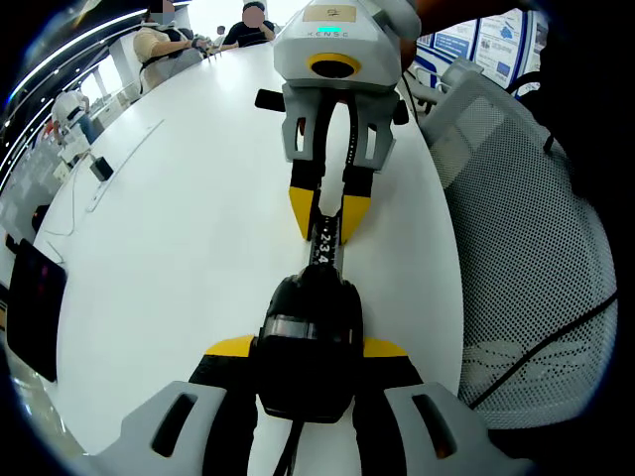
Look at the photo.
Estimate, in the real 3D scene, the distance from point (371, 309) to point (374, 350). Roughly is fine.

8 cm

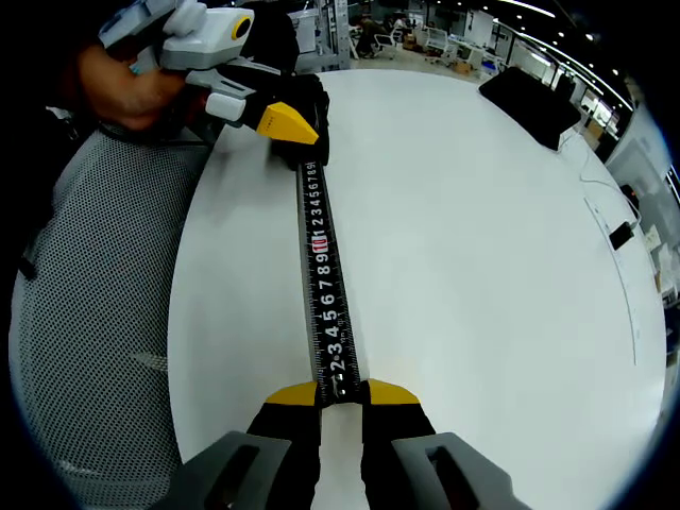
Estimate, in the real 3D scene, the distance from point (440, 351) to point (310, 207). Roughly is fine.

14 cm

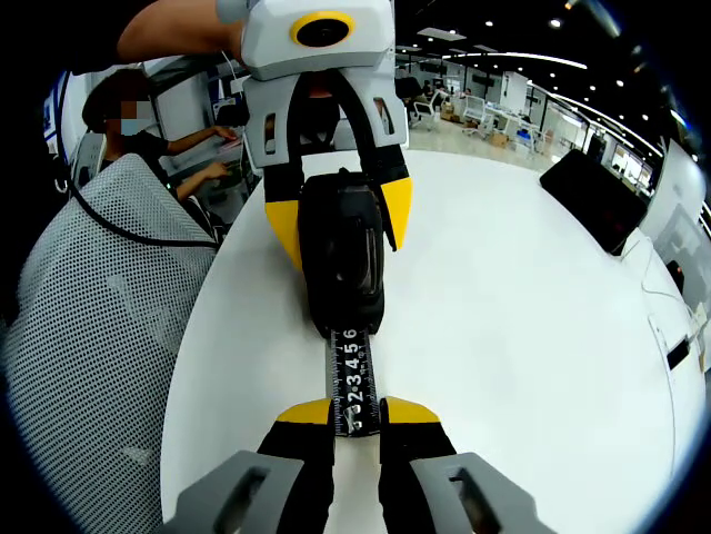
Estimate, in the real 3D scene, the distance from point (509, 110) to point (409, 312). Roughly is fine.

523 cm

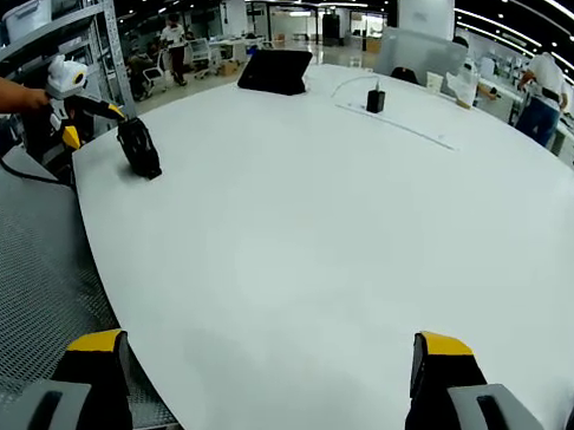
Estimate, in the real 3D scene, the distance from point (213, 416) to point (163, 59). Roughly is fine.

492 cm

